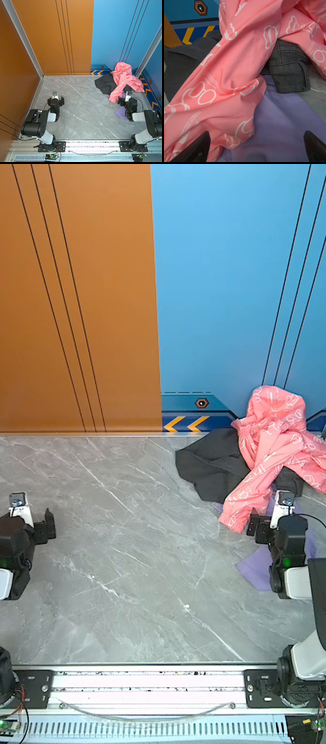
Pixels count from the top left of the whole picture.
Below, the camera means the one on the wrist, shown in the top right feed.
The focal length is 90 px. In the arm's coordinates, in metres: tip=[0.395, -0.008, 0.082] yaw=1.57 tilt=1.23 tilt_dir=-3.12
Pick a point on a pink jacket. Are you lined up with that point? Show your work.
Pink jacket: pixel (236, 76)
Where the gripper would land if lowered vertically: (257, 145)
Error right in the image ≈ -0.026 m
Error up in the image ≈ 0.064 m
Image right, in the arm's axes = (cos(yaw), sin(yaw)) = (cos(1.57), sin(1.57)) = (0.001, 1.000)
Image up, in the arm's axes = (-sin(yaw), cos(yaw)) = (-1.000, 0.001)
Move = error right · image right + error up · image up = -0.026 · (0.001, 1.000) + 0.064 · (-1.000, 0.001) = (-0.064, -0.026) m
Target = tip + move = (0.395, -0.008) + (-0.064, -0.026) = (0.331, -0.034) m
Length of the move = √((-0.064)² + (-0.026)²) = 0.069 m
Lined up (within 0.02 m)? 0.069 ≥ 0.02, so no
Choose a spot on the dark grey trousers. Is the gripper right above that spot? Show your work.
Dark grey trousers: pixel (288, 68)
Where the gripper would land if lowered vertically: (257, 145)
Error right in the image ≈ 0.055 m
Error up in the image ≈ 0.095 m
Image right, in the arm's axes = (cos(yaw), sin(yaw)) = (cos(1.57), sin(1.57)) = (0.001, 1.000)
Image up, in the arm's axes = (-sin(yaw), cos(yaw)) = (-1.000, 0.001)
Move = error right · image right + error up · image up = 0.055 · (0.001, 1.000) + 0.095 · (-1.000, 0.001) = (-0.095, 0.055) m
Target = tip + move = (0.395, -0.008) + (-0.095, 0.055) = (0.300, 0.047) m
Length of the move = √((-0.095)² + 0.055²) = 0.110 m
Lined up (within 0.02 m)? 0.110 ≥ 0.02, so no
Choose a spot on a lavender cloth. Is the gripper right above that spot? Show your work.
Lavender cloth: pixel (285, 122)
Where the gripper would land if lowered vertically: (257, 145)
Error right in the image ≈ 0.041 m
Error up in the image ≈ 0.025 m
Image right, in the arm's axes = (cos(yaw), sin(yaw)) = (cos(1.57), sin(1.57)) = (0.001, 1.000)
Image up, in the arm's axes = (-sin(yaw), cos(yaw)) = (-1.000, 0.001)
Move = error right · image right + error up · image up = 0.041 · (0.001, 1.000) + 0.025 · (-1.000, 0.001) = (-0.025, 0.041) m
Target = tip + move = (0.395, -0.008) + (-0.025, 0.041) = (0.370, 0.033) m
Length of the move = √((-0.025)² + 0.041²) = 0.048 m
Lined up (within 0.02 m)? 0.048 ≥ 0.02, so no
